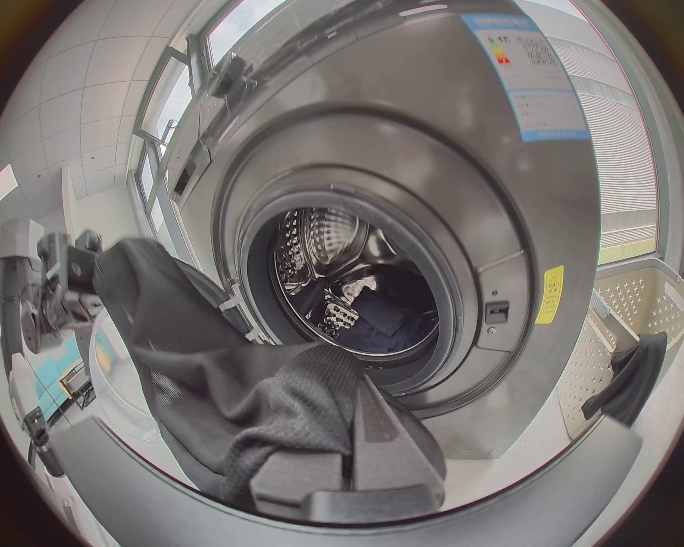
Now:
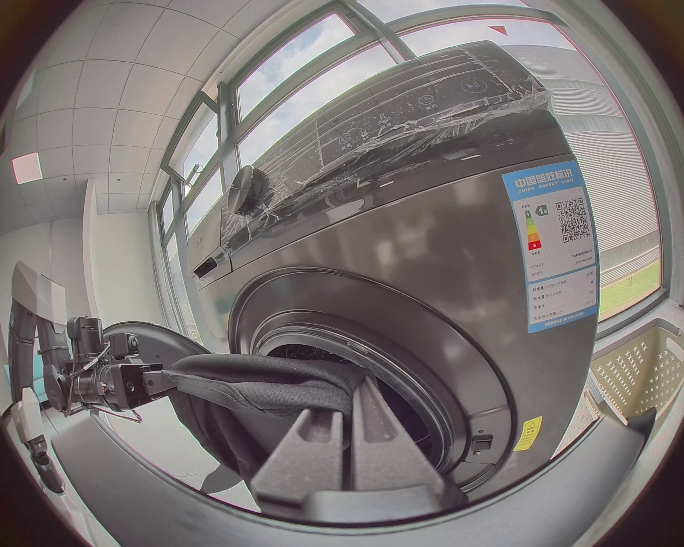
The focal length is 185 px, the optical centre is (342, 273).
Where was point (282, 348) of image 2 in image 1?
[267, 227]
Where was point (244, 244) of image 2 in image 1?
[223, 125]
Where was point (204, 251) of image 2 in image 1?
[183, 159]
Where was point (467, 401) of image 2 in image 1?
[474, 245]
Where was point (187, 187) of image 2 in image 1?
[163, 146]
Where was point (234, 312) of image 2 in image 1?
[216, 209]
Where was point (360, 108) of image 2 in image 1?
out of view
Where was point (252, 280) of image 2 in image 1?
[231, 160]
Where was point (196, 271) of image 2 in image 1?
[176, 188]
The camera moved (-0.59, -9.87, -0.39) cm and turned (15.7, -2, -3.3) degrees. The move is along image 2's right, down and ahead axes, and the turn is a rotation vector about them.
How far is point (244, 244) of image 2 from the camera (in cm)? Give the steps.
In image 1: (223, 125)
Lens distortion: too large to triangulate
Estimated depth ~ 21.2 cm
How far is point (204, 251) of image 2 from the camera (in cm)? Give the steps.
In image 1: (183, 159)
Lens distortion: too large to triangulate
Estimated depth ~ 27.1 cm
